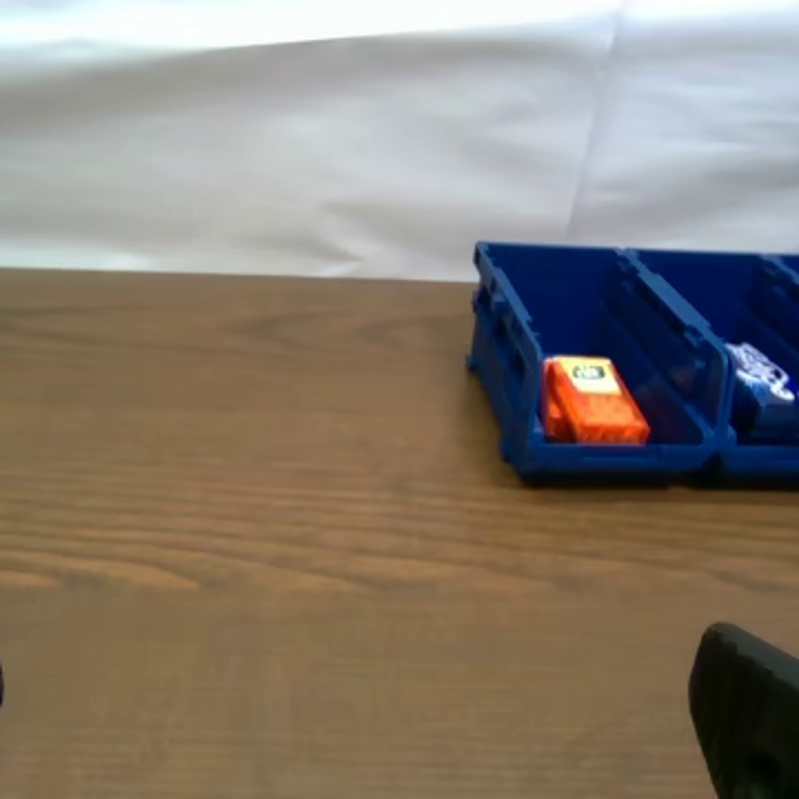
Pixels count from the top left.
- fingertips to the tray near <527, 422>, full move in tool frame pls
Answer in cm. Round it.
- 8 centimetres to the right, 10 centimetres down, 26 centimetres forward.
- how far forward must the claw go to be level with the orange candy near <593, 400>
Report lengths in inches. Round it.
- 11 inches.
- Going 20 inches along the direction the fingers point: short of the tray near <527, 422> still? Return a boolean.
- False
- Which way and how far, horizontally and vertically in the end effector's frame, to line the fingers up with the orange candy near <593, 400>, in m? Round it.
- 0.12 metres to the right, 0.09 metres down.
